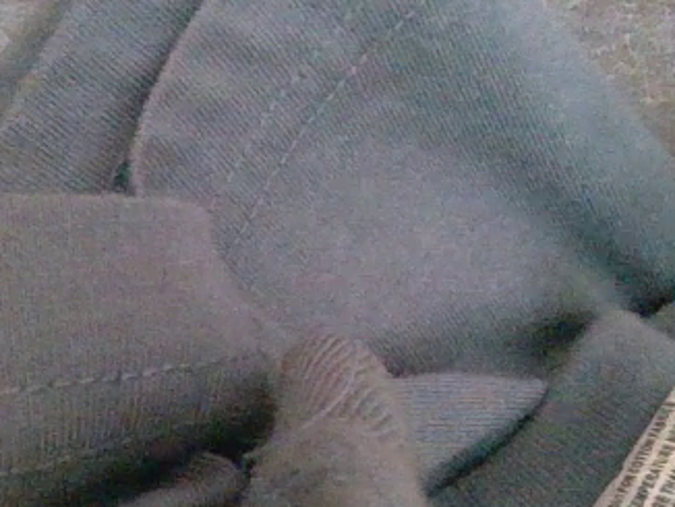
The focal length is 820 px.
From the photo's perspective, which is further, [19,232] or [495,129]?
[495,129]

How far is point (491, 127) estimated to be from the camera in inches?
4.79

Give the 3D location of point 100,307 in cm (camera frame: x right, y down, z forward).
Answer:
(-2.4, 0.5, 7.9)

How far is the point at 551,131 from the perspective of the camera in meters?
0.13

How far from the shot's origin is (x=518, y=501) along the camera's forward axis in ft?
0.35

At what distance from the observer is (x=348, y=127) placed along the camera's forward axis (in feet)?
0.37

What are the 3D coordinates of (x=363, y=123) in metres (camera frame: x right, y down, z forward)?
(0.003, -0.018, 0.114)

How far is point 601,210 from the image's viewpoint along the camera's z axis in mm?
131

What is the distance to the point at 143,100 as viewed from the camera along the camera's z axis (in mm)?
98

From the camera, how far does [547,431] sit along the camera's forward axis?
113 mm

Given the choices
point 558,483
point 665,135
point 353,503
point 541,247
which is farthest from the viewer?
point 665,135

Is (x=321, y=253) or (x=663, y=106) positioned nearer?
(x=321, y=253)

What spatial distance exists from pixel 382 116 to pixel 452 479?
51 millimetres

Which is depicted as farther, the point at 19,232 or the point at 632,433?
the point at 632,433

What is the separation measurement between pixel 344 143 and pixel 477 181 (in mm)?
22

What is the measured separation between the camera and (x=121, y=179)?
0.10 meters

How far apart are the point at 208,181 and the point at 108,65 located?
18 mm

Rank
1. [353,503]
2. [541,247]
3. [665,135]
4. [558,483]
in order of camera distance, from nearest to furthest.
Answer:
[353,503], [558,483], [541,247], [665,135]

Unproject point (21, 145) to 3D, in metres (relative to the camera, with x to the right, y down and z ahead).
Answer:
(-0.037, -0.013, 0.092)

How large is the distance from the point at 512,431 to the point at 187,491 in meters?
0.05

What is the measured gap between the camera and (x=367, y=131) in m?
0.11
